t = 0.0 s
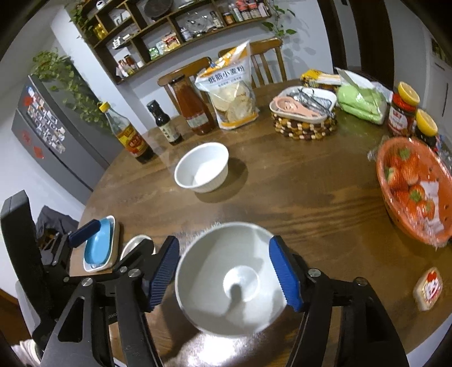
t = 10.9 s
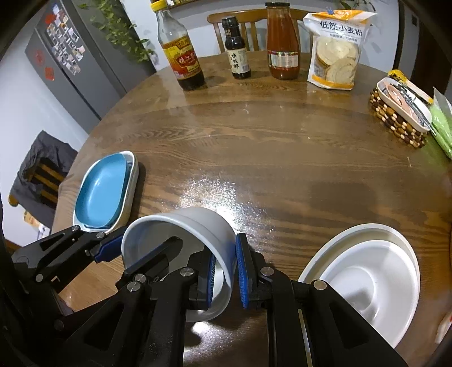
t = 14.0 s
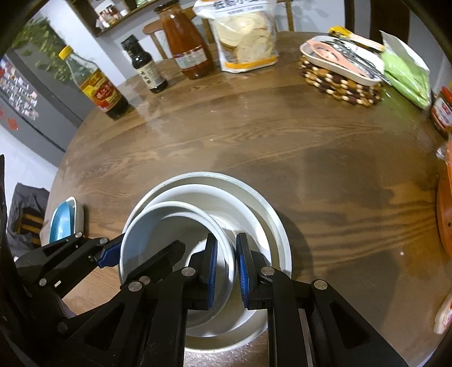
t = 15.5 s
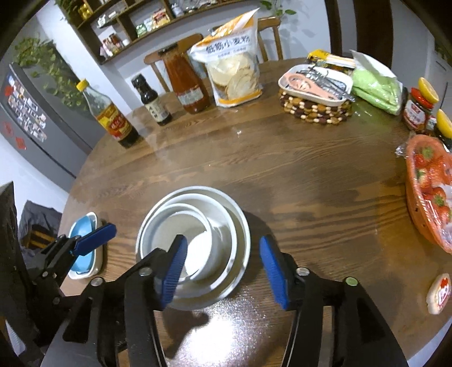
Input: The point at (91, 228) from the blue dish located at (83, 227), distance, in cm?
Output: 8.2 cm
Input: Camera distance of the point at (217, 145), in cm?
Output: 31.8 cm
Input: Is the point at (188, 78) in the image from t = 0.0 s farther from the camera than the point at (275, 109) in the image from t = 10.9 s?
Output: yes
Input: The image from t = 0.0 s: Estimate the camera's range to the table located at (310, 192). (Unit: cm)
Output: 26.3 cm
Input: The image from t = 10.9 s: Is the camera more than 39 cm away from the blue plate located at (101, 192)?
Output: no
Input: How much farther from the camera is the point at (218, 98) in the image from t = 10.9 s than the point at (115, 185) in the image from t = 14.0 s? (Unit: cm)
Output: 6.6 cm
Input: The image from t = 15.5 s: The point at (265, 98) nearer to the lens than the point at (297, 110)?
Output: no
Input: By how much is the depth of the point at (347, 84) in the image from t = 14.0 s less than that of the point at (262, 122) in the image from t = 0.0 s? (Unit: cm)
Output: 25.0 cm
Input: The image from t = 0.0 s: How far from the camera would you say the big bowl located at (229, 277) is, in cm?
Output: 22.5 cm
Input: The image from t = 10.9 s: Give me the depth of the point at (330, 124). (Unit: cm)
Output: 23.0 cm
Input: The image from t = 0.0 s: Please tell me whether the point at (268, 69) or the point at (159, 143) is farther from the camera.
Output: the point at (268, 69)
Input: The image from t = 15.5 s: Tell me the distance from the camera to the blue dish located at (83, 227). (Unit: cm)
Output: 31.2 cm
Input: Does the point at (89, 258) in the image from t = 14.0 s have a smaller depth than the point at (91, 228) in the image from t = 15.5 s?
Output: yes
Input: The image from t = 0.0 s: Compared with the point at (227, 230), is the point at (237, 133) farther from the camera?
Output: yes
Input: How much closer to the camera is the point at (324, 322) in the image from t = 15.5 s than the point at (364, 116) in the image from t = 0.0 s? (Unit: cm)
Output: 14.9 cm
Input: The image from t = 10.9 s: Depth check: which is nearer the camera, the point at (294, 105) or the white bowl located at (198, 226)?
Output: the white bowl located at (198, 226)
